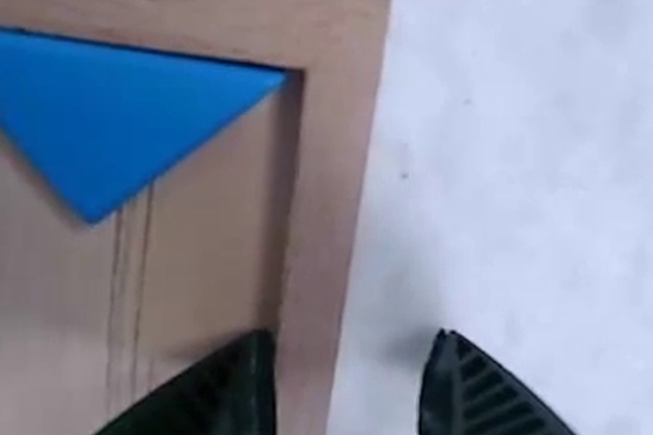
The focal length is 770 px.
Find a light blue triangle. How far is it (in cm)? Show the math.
Location: (103, 116)
Edges: (75, 209), (99, 44)
Size in pixels = sqrt((99 - 75)^2 + (209 - 44)^2) = 167 px
Physical size: about 2.3 cm
Distance = focal length * physical size / size in pixels = 770 * 2.3 / 167 = 10.6 cm
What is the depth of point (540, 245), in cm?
11.5
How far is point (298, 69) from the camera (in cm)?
10.4
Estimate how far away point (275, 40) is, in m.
0.10
